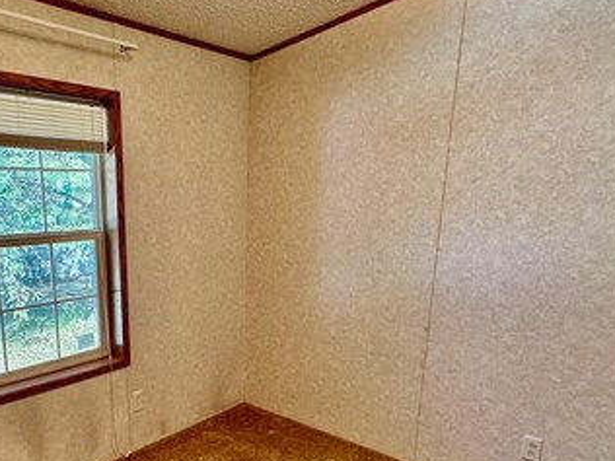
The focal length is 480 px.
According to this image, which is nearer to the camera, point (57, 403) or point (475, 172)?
point (57, 403)

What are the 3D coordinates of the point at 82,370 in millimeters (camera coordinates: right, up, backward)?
(-1110, -684, -2080)

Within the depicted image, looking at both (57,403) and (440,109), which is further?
(440,109)

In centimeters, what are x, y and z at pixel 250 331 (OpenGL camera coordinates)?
(-41, -69, -313)

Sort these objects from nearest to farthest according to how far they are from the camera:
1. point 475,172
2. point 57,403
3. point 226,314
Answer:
point 57,403, point 475,172, point 226,314

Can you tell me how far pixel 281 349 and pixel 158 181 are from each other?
1.29 metres

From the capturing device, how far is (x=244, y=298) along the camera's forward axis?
10.2 feet

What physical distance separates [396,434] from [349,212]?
3.96ft

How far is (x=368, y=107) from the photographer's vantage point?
2649 millimetres

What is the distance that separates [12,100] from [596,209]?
233 cm

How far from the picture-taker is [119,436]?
2254 millimetres

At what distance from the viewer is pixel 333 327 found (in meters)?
2.75

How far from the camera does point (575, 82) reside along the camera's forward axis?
216 centimetres

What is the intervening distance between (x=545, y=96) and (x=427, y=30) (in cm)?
61

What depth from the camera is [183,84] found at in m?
2.64

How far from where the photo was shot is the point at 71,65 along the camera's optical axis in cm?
210

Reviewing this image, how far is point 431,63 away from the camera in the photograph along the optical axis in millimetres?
2473

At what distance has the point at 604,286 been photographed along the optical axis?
6.81 feet

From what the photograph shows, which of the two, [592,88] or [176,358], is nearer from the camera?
[592,88]

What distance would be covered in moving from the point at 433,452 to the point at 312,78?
2063mm

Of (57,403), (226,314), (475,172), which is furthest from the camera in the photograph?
(226,314)

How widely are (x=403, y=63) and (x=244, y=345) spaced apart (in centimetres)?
183

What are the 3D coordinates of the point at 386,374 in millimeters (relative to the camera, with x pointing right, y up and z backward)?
(385, -782, -2570)
